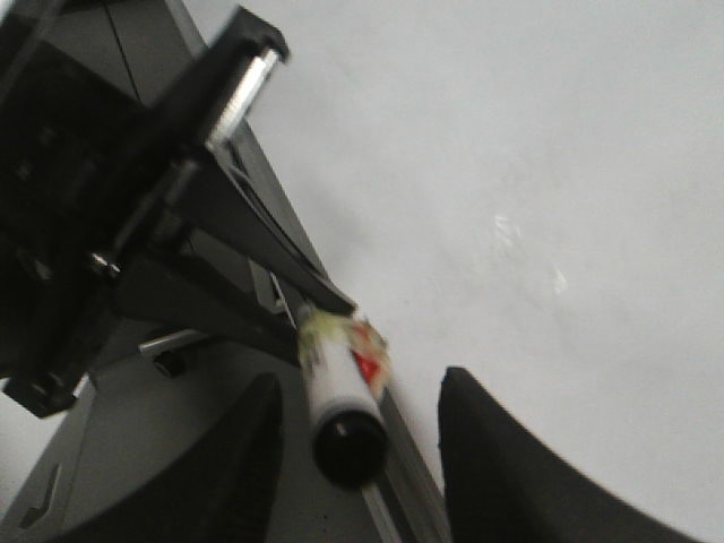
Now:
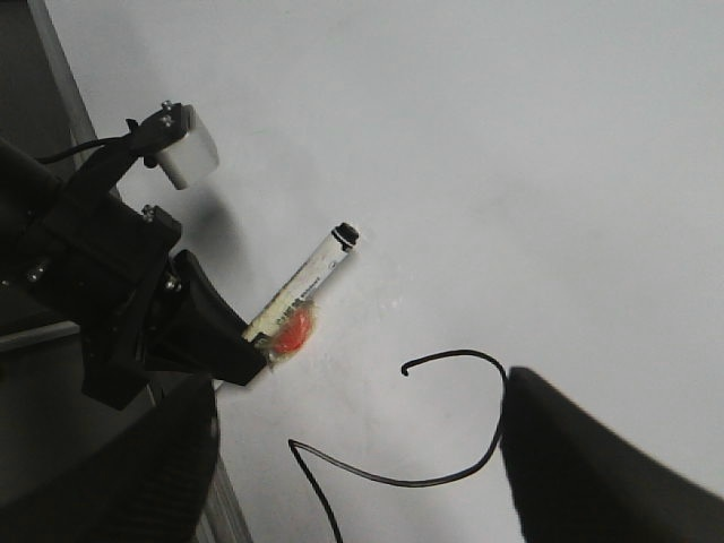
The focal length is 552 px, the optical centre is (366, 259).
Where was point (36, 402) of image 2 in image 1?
[217, 388]
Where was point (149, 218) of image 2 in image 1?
moved
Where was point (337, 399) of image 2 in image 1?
[510, 292]
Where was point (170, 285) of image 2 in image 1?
moved
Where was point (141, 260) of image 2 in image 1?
moved
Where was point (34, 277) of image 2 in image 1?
moved
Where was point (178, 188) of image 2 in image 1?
moved
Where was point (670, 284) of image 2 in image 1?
out of view
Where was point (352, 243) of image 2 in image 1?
moved
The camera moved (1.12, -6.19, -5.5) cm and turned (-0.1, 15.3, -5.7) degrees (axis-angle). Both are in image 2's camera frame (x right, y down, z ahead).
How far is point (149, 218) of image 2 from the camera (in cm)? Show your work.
Same point in image 1: it moved, so can't triangulate
Depth by eye: about 28.1 cm
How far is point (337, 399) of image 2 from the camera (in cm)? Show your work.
Same point in image 1: (510, 292)
Lens distortion: small
Without the rotation = (510, 292) rotated by (0.1, -15.3, 5.7) degrees = (356, 296)
Parallax in y = 296 - 399 = -103 px
Pixels from centre = 296 - 259 = 37 px
Depth = (focal length * move down - pixels from centre * move ahead) / parallax = (552 * (-6.19) - 37 * (-5.5)) / (-103) = (-3416.88 - (-203.5)) / (-103) = -3213.38 / (-103) = 31.2 cm
